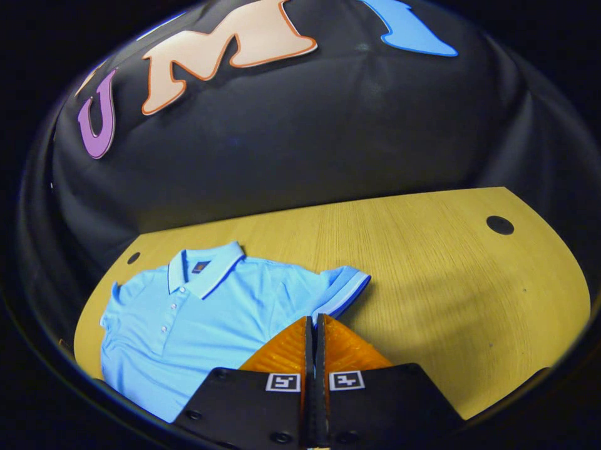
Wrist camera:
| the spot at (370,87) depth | 24.2 centimetres |
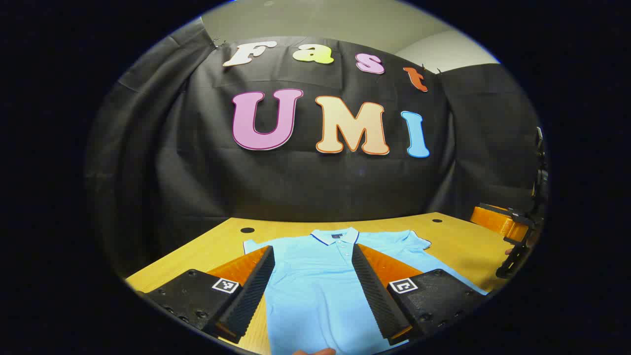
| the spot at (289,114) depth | 58.0 centimetres |
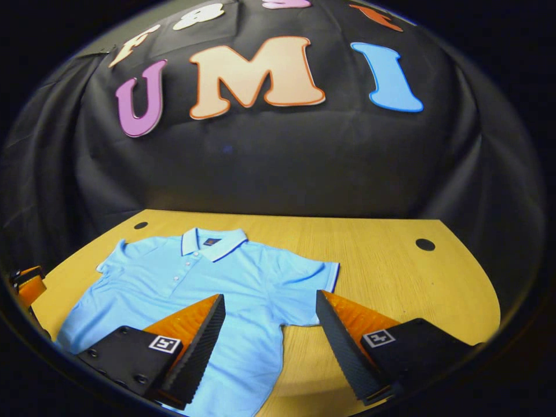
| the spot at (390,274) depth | 28.1 centimetres |
